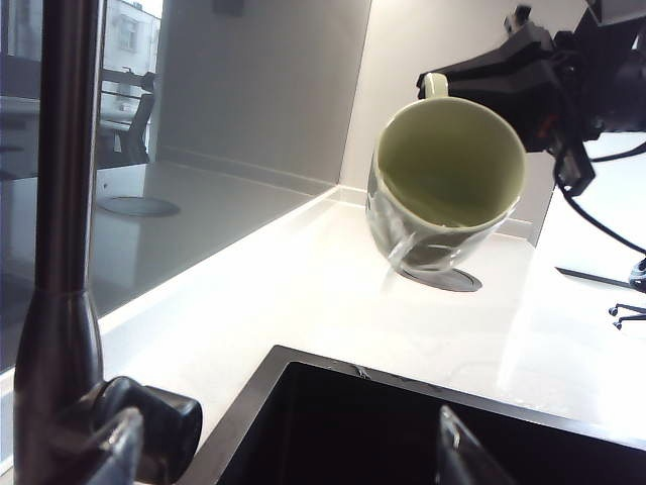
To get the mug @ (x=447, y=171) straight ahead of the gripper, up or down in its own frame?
Down
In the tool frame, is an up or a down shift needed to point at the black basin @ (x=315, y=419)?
Down
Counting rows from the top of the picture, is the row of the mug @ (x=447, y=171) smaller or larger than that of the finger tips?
Smaller
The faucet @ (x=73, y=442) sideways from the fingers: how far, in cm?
Left by 11.8 cm
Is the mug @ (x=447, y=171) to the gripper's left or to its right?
Right
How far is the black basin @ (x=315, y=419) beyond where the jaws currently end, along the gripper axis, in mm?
258 mm
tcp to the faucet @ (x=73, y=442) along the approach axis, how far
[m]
0.084 m
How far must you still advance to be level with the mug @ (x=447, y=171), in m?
0.230 m
